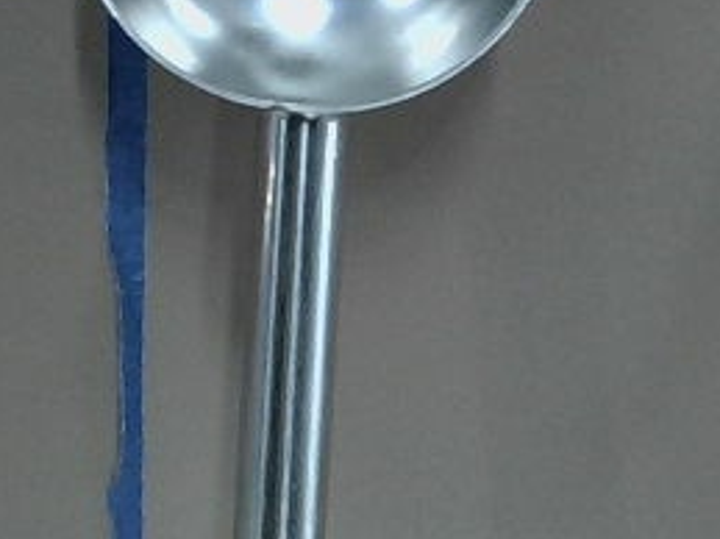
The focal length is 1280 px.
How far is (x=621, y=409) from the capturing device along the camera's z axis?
320 mm

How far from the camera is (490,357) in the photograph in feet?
1.038

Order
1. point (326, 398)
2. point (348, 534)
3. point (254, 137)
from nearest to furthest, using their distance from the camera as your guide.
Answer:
point (326, 398)
point (254, 137)
point (348, 534)

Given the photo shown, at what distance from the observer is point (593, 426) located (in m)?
0.321

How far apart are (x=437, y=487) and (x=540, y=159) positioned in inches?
3.29

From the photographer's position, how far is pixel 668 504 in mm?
325

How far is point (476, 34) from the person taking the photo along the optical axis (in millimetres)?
261

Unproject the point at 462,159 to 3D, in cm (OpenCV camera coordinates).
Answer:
(2.4, -2.6, 30.7)

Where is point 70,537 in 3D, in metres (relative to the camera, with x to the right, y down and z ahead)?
(-0.072, 0.067, 0.321)

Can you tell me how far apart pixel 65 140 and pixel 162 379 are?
6.3cm

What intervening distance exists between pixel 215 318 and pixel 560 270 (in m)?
0.083

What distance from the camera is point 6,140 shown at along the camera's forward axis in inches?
11.83

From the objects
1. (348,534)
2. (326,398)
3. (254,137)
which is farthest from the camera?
(348,534)

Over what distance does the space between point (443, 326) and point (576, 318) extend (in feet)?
0.103

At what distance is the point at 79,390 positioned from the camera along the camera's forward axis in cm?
31.3

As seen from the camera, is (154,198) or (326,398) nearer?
(326,398)

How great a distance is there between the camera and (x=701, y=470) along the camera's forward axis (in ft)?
1.064

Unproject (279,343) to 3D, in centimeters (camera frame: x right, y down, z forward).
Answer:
(-1.7, 1.5, 26.6)

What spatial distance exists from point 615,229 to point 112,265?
120mm

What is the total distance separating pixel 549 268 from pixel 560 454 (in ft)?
0.151

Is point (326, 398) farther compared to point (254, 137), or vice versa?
point (254, 137)

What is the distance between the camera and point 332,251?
0.267 m

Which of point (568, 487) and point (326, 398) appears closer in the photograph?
point (326, 398)
